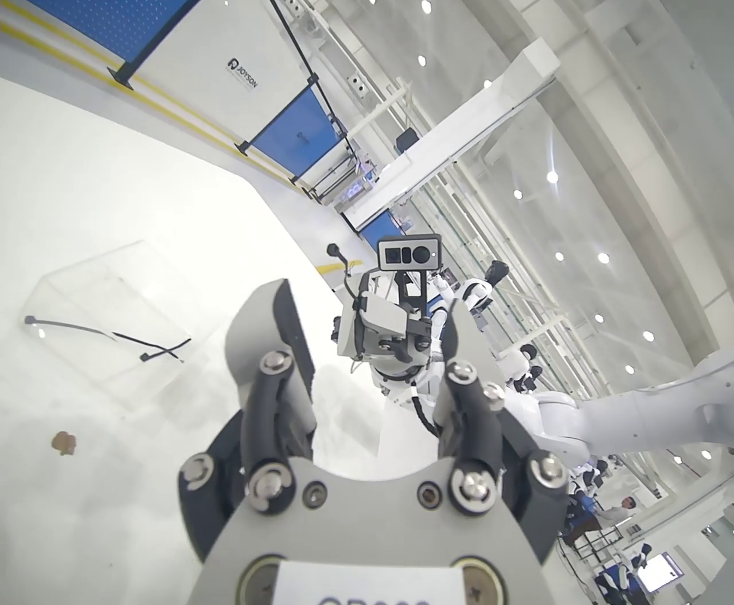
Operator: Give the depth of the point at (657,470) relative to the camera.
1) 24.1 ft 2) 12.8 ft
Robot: 2)
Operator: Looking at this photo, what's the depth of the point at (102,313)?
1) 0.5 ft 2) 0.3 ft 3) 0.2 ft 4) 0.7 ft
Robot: 4)
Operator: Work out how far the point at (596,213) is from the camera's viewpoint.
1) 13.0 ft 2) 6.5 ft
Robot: 1)
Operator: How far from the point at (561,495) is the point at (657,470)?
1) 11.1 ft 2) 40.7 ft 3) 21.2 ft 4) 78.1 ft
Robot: 3)
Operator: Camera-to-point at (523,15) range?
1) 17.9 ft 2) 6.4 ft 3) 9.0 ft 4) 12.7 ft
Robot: 3)
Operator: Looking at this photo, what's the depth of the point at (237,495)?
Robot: 0.2 ft
